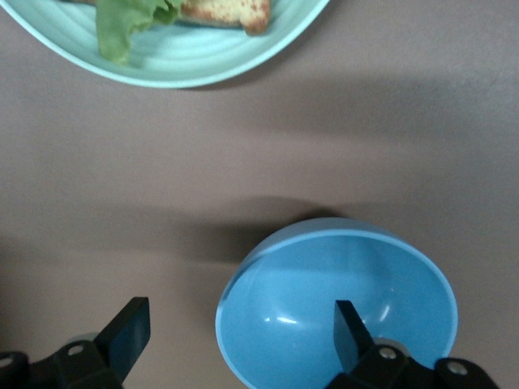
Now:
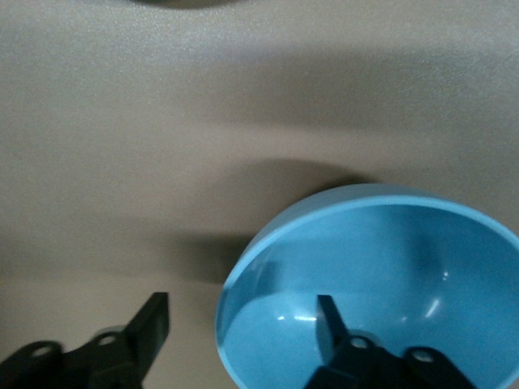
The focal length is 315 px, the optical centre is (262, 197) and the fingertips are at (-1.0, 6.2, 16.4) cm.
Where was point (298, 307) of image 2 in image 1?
[283, 311]
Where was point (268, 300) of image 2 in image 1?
[258, 305]
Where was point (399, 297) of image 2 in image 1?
[360, 305]
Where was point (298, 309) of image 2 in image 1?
[283, 313]
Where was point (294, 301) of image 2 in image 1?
[280, 307]
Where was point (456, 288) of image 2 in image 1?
[400, 297]
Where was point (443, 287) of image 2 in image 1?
[392, 296]
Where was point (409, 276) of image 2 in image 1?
[368, 288]
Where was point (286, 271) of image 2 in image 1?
[273, 281]
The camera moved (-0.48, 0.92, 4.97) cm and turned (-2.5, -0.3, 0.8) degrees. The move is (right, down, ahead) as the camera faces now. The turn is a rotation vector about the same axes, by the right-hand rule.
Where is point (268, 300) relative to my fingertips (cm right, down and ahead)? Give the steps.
Same point in image 1: (258, 305)
Lens distortion: small
Without the rotation = (258, 305) rotated by (2.5, 0.3, -0.8) degrees = (261, 290)
Disparity in y = 290 − 300 = -10 px
Pixels from centre = 290 − 197 = 93 px
Depth = (focal length × move down − pixels from centre × move ahead) ÷ disparity = (315 × 0.92 − 93 × 4.97) ÷ (-10) = (289.8 − 462.21) ÷ (-10) = -172.41 ÷ (-10) = 17.2 cm
Right of the camera = (x − centre x) × depth ÷ focal length = (268 − 262) × 17.2 ÷ 315 = 0.3 cm
Down from the camera = (y − centre y) × depth ÷ focal length = (300 − 197) × 17.2 ÷ 315 = 5.6 cm
Offset = (right, down, depth) − fingertips = (0.3, 5.6, 17.2) − (-1.0, 6.2, 16.4) = (1.3, -0.6, 0.8) cm
Between the fingers? maybe
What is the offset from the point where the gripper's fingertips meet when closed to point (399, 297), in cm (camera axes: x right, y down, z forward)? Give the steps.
Same point in image 1: (360, 305)
Lens distortion: small
Without the rotation = (360, 305) rotated by (2.5, 0.3, -0.8) degrees = (362, 289)
Disparity in x = 362 − 399 = -37 px
Pixels from centre = 362 − 262 = 100 px
Depth = (focal length × move right − pixels from centre × move ahead) ÷ disparity = (315 × (-0.48) − 100 × 4.97) ÷ (-37) = (-151.2 − 497) ÷ (-37) = -648.2 ÷ (-37) = 17.5 cm
Right of the camera = (x − centre x) × depth ÷ focal length = (399 − 262) × 17.5 ÷ 315 = 7.6 cm
Down from the camera = (y − centre y) × depth ÷ focal length = (297 − 197) × 17.5 ÷ 315 = 5.6 cm
Offset = (right, down, depth) − fingertips = (7.6, 5.6, 17.5) − (-1.0, 6.2, 16.4) = (8.6, -0.6, 1.1) cm
Between the fingers? no
